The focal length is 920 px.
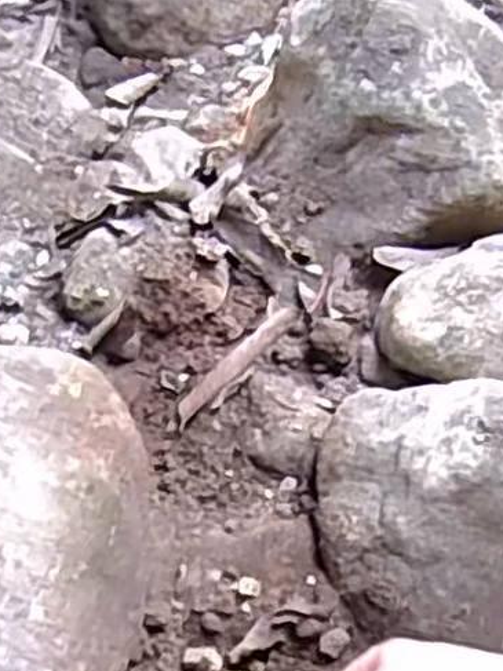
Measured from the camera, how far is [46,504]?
0.582 m

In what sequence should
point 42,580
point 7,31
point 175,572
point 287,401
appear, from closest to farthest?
point 42,580
point 175,572
point 287,401
point 7,31

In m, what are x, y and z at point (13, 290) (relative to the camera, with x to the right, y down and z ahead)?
(-0.200, -0.039, 0.791)

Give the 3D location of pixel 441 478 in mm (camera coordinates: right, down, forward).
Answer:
(134, 101, 644)

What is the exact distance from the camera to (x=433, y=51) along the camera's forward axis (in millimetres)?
846

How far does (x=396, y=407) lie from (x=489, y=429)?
0.098 m

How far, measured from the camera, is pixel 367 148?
2.790 ft

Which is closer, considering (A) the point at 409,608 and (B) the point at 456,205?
(A) the point at 409,608

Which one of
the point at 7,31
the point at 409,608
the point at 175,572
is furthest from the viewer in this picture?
the point at 7,31

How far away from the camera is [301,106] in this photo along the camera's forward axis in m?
0.882

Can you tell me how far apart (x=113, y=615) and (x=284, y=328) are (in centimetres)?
28.2

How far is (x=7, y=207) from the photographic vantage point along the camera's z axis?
82.1 centimetres

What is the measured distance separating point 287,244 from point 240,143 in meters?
0.185

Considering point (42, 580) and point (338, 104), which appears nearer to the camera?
point (42, 580)

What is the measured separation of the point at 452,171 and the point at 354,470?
0.996 ft

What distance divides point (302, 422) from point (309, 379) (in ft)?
0.181

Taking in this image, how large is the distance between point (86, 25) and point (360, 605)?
2.666ft

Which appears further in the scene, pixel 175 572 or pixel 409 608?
pixel 175 572

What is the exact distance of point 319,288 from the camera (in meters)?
0.846

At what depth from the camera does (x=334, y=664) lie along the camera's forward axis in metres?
0.677

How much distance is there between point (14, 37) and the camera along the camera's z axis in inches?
44.87

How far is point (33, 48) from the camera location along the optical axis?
44.85 inches

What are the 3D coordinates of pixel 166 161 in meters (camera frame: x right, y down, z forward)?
(-0.086, -0.177, 0.935)
